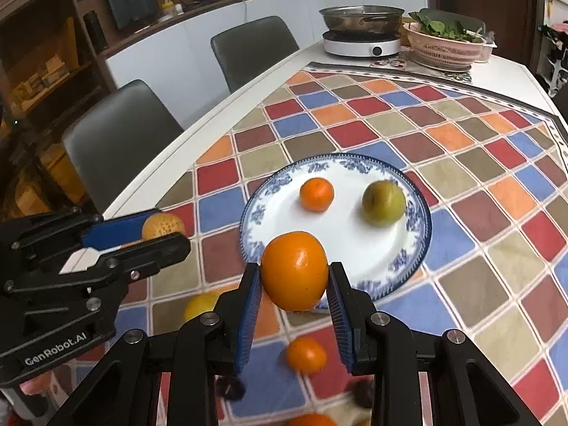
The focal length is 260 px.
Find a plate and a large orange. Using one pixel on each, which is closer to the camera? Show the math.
Plate: at (418, 239), depth: about 24.6 cm
Large orange: at (294, 270), depth: about 10.5 cm
Comparison: 10.5 < 24.6
Closer to the camera: large orange
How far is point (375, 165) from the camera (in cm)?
33.1
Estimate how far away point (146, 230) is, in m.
0.134
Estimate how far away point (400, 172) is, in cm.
31.1
